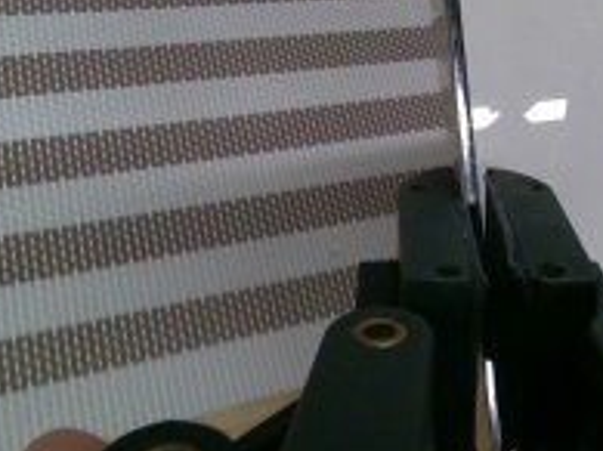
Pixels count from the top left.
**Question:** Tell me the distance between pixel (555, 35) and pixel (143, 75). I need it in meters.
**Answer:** It's about 0.11 m.

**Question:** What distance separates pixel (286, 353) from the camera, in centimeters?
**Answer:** Looks like 16 cm.

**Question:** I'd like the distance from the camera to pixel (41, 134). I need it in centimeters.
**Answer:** Roughly 17 cm from the viewpoint.

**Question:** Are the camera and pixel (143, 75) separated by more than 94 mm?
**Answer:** Yes.

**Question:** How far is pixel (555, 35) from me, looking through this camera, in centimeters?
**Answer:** Estimated at 11 cm.

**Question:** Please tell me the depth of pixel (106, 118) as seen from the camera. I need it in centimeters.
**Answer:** The depth is 17 cm.

